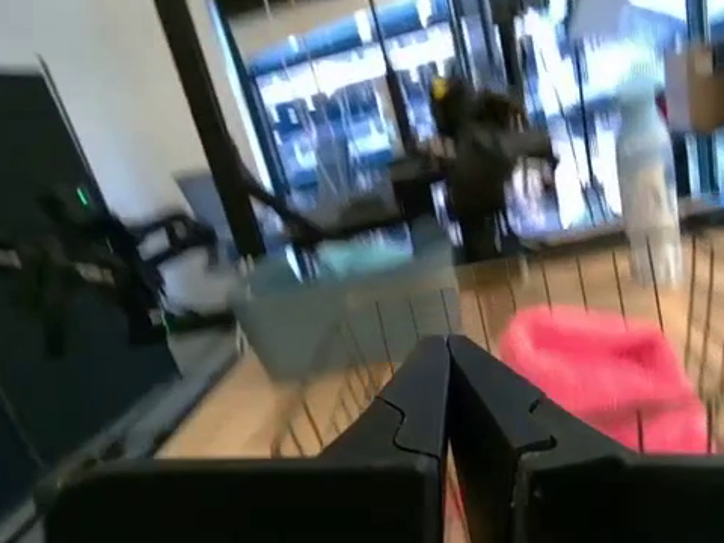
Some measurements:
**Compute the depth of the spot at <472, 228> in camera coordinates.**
~0.729 m

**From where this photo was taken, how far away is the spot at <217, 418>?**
~0.557 m

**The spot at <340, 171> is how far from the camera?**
~3.550 m

